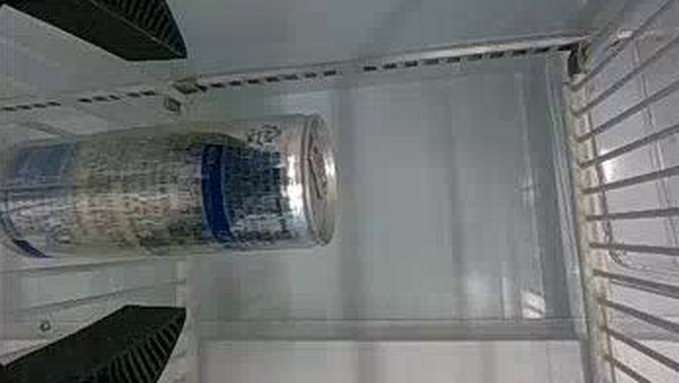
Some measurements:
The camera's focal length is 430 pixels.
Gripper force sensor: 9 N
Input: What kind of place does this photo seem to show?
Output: Inside a fridge or display cooler
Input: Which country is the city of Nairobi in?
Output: Nairobi is in Kenya.
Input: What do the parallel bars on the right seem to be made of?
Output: They seem to be made of coated metal wire.
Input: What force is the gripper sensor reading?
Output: 9 N
Input: Check whether the distance from the camera to the can at pixel <165, 188> is below 0.1 meters. Format: JSON
Output: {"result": false}
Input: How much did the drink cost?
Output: I can't tell the price from the photo.
